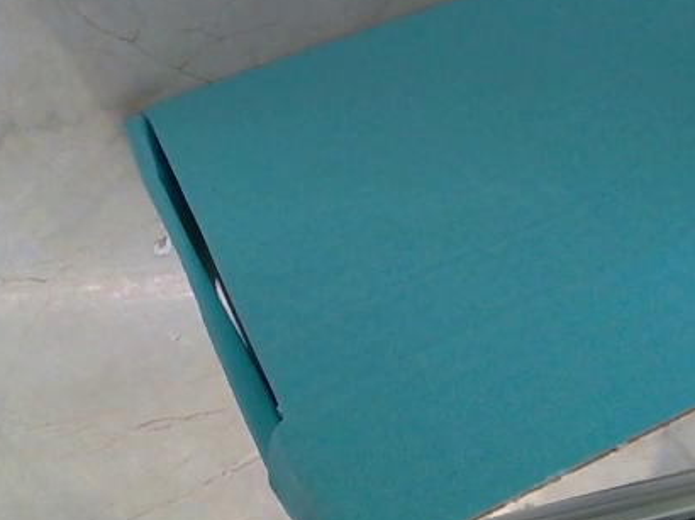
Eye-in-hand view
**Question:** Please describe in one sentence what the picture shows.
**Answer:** The picture shows a close view of a blue-green cardboard box, with a narrow gap along one side, lying on a light stone-like surface with thin reddish-brown veins.

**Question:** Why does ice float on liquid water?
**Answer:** Ice floats because it is less dense than liquid water.

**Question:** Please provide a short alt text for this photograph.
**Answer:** A teal cardboard box with a slightly open edge rests on a pale, veined surface.

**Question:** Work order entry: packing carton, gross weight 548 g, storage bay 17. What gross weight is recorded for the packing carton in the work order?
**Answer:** 548 g

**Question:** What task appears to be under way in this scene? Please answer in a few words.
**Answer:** Possibly handling or opening a box

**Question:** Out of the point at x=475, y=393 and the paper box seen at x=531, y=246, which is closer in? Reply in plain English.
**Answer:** Depth-wise, of the point at x=475, y=393 and the paper box seen at x=531, y=246, the nearer is the point at x=475, y=393.

